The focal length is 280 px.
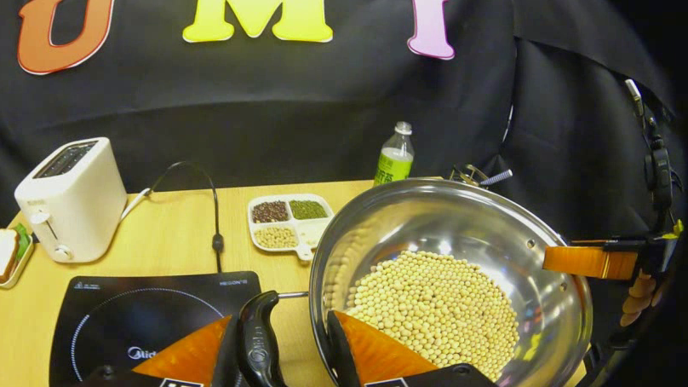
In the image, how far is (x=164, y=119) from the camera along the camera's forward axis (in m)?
0.499

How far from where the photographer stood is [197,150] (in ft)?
1.874

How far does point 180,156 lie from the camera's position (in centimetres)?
55.7

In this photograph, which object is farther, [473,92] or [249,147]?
[473,92]

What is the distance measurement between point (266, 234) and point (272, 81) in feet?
1.336

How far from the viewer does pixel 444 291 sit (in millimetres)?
230

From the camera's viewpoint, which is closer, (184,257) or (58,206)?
(58,206)

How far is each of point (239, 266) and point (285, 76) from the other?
1.598 feet

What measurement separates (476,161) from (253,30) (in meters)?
0.887

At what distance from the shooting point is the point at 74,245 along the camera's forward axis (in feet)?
0.805

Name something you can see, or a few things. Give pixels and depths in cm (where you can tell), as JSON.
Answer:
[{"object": "pale wooden tabletop", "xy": [158, 230], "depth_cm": 39.3}, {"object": "black cooktop", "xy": [133, 315], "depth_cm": 20.0}, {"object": "green-labelled bottle", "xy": [395, 155], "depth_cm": 46.5}, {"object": "white toaster", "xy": [73, 198], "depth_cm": 23.2}, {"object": "sponge-like block", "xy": [2, 257]}, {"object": "steel pot", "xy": [456, 290], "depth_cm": 23.3}]

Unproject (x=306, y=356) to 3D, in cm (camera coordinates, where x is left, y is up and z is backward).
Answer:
(3.2, -20.2, -24.6)

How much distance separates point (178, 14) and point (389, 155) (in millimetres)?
565

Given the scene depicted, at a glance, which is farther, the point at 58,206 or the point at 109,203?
the point at 109,203

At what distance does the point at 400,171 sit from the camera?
0.472 m

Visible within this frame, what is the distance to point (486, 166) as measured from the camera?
99.5 centimetres

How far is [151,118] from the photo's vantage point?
482mm

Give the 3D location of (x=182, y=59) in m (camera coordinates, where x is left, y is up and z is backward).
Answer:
(0.334, 0.343, -0.451)
